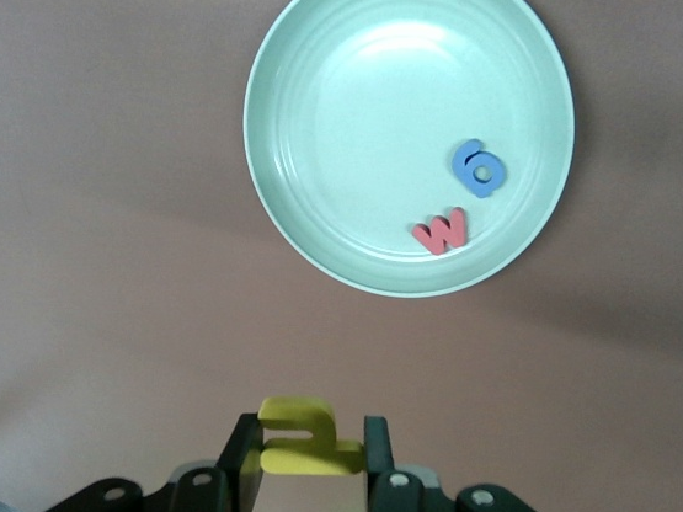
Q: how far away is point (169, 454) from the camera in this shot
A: roughly 0.541 meters
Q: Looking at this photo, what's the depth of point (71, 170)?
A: roughly 0.415 meters
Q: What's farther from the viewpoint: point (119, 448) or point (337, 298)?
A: point (119, 448)
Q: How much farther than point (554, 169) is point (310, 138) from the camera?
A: roughly 0.062 meters
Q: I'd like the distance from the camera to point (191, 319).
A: roughly 0.439 meters
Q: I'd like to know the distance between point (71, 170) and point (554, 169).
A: roughly 0.383 meters
